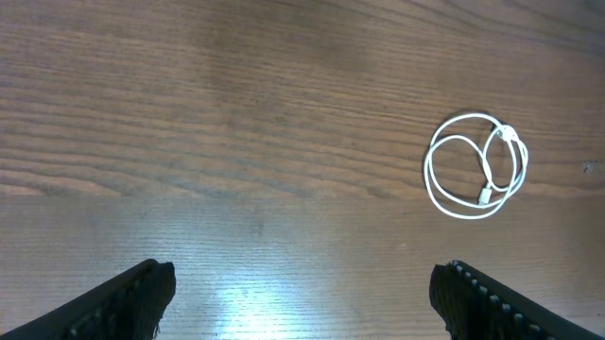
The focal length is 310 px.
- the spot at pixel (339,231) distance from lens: 32.9 cm
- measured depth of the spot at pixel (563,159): 39.5 cm
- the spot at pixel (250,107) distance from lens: 30.0 cm
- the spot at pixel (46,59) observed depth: 25.9 cm
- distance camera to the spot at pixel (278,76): 30.4 cm
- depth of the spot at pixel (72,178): 26.9 cm
